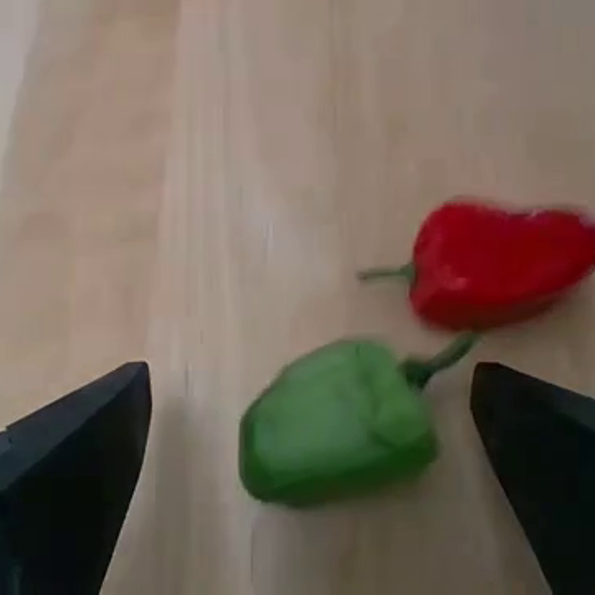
- Trading the positions of the red pepper at pixel (501, 261) and the green pepper at pixel (336, 420), which of them, the green pepper at pixel (336, 420) or the red pepper at pixel (501, 261), moves to the right?
= the green pepper
- If I poke the red pepper at pixel (501, 261) on its left side, will it slide toward the centre of the photo?
= no
